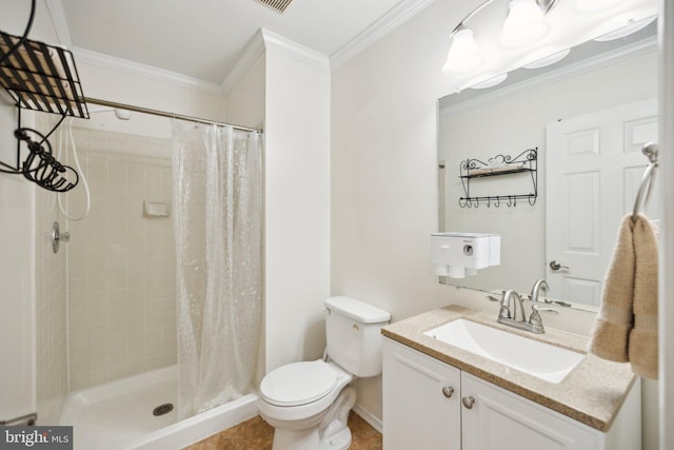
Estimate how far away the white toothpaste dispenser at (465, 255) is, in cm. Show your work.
Opposite edges: (431, 255), (500, 255)
True size ≈ 30.2 cm
Size in pixels = 500 − 431 = 69 px
Focal length ≈ 280 px
Depth = focal length × true size / size in pixels = 280 × 30.2 / 69 = 122.6 cm
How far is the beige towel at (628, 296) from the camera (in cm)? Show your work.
Opposite edges: (639, 214), (637, 375)
True size ≈ 35.3 cm
Size in pixels = √((639 − 637)² + (375 − 214)²) = 161 px
Depth = focal length × true size / size in pixels = 280 × 35.3 / 161 = 61.4 cm
